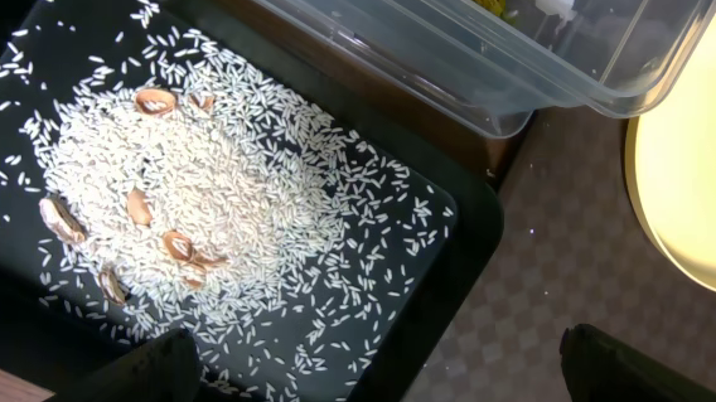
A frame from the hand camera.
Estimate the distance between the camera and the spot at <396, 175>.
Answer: 23.7 cm from the camera.
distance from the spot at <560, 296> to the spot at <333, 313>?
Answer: Roughly 14.4 cm in a straight line.
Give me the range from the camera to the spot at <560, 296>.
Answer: About 25.4 cm.
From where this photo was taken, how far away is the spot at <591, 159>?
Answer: Estimated at 25.0 cm.
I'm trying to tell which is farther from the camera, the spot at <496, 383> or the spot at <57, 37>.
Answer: The spot at <496, 383> sits farther back.
